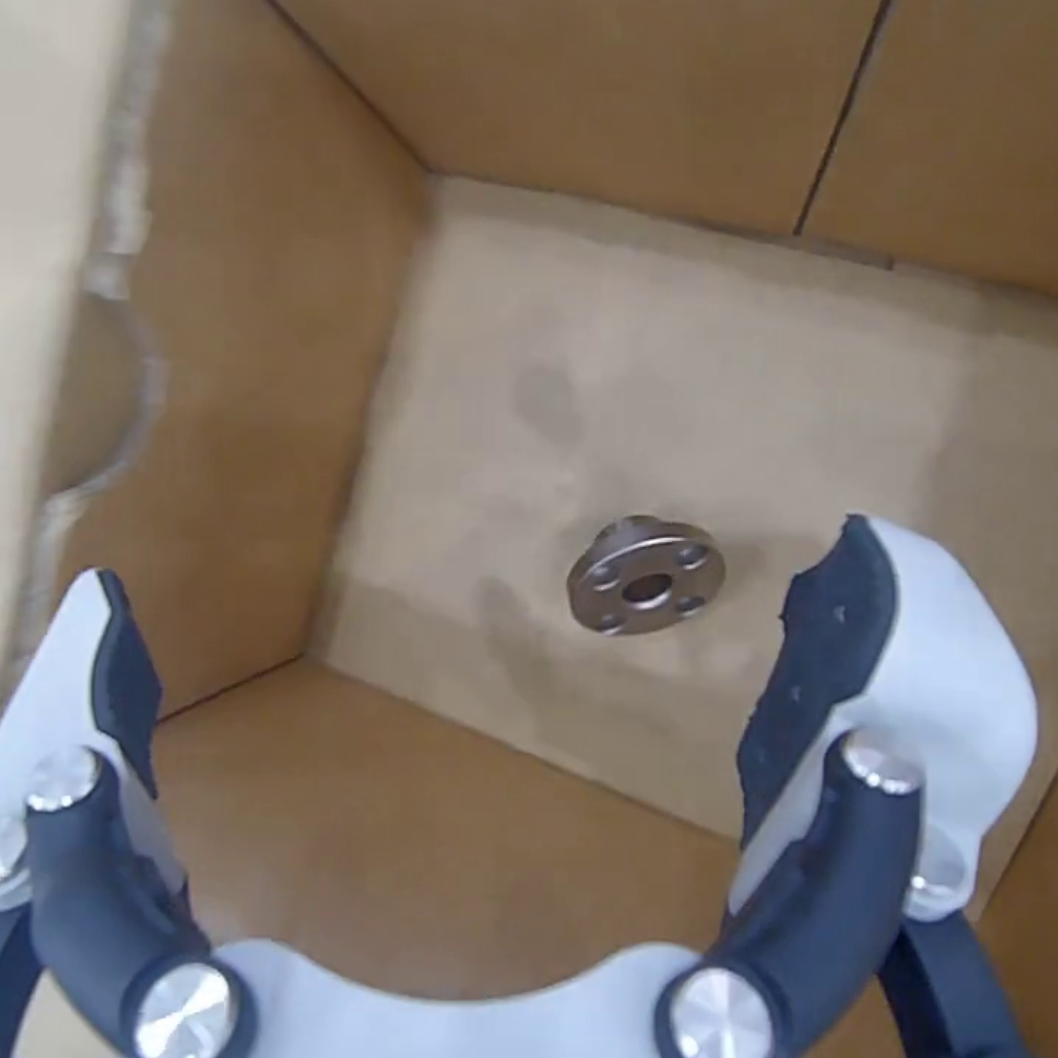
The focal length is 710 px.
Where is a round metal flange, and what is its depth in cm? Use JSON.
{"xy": [647, 572], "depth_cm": 24.2}
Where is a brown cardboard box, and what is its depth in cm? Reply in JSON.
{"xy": [124, 221], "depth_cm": 16.0}
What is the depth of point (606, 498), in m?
0.275
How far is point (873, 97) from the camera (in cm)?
14.2
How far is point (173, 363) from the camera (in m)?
0.191
